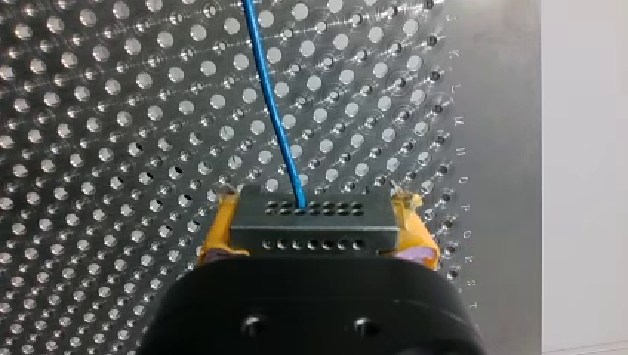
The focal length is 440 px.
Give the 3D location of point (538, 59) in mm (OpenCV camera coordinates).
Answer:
(141, -82, 284)

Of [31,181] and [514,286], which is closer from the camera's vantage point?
[31,181]

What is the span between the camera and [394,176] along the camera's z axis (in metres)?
0.315

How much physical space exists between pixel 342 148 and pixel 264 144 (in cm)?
5.4

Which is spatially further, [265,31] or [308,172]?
[308,172]

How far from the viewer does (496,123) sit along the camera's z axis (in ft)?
0.983

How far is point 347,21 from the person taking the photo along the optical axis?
0.912ft

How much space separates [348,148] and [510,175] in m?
0.115

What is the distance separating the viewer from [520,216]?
32.5 centimetres

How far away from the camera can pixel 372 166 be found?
313 millimetres

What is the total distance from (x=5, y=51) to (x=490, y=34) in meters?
0.296

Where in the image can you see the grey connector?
(314, 222)

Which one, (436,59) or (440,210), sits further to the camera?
(440,210)

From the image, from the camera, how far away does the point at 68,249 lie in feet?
1.050

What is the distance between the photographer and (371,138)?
305 millimetres

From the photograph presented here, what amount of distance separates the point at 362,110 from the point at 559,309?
332mm

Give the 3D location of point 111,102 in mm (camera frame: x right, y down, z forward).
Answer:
(-128, -55, 281)

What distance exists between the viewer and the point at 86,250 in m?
0.320
